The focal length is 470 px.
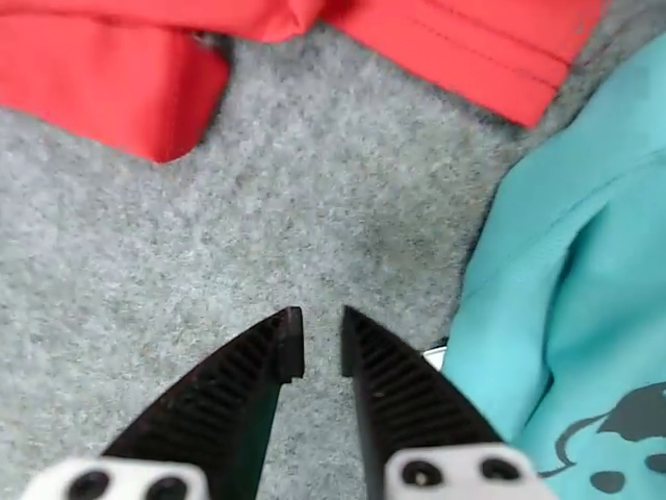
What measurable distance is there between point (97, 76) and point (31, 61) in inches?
0.72

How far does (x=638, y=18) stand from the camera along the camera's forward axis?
12.6 cm

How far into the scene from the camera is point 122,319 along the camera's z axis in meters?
0.17

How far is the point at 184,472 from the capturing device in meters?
0.07

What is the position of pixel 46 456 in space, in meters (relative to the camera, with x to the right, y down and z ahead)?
(-0.115, 0.089, 0.198)

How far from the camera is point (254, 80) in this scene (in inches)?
5.17

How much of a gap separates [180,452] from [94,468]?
13 mm

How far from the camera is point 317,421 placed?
18.9 centimetres

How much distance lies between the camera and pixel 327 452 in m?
0.20

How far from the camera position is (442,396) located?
95mm

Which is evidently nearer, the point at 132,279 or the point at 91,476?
the point at 91,476

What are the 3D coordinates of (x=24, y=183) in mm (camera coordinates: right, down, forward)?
(-90, -18, 145)

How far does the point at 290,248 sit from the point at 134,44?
0.07 metres

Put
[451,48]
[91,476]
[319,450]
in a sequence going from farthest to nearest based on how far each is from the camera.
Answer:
[319,450] > [451,48] > [91,476]

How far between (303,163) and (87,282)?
0.276ft

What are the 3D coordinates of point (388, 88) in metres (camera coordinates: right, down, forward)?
(0.019, -0.044, 0.133)

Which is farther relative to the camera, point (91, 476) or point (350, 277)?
point (350, 277)

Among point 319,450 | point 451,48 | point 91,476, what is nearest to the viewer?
point 91,476

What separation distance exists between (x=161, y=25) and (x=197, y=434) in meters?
0.09

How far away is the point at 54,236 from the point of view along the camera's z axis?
153 mm

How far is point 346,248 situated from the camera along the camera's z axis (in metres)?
0.16

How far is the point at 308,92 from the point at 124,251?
3.09 inches
